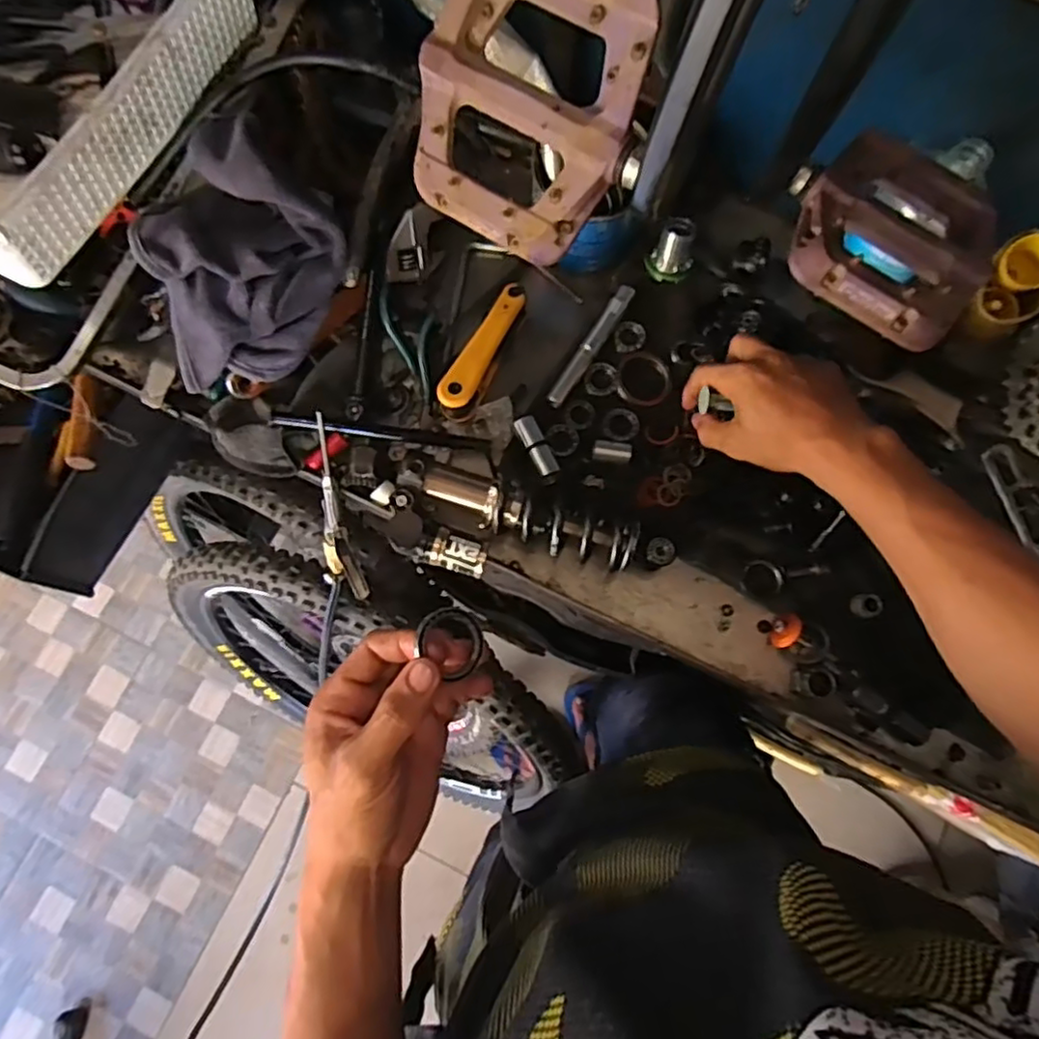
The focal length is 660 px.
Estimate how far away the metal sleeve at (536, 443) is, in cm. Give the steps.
Opposite edges: (520, 417), (554, 477)
Actual span across the view ≈ 6.0 cm
Apparent span = sqrt((554 - 520)^2 + (477 - 417)^2) = 69 px
Depth = focal length * actual span / apparent span = 660 * 6.0 / 69 = 57.4 cm
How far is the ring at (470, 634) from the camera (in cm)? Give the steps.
Opposite edges: (450, 606), (450, 682)
Actual span across the view ≈ 4.2 cm
Apparent span = 682 - 606 = 76 px
Depth = focal length * actual span / apparent span = 660 * 4.2 / 76 = 36.5 cm
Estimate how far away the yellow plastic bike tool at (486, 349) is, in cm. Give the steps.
Opposite edges: (523, 290), (443, 411)
Actual span across the view ≈ 12.7 cm
Apparent span = sqrt((523 - 443)^2 + (411 - 290)^2) = 145 px
Depth = focal length * actual span / apparent span = 660 * 12.7 / 145 = 57.8 cm
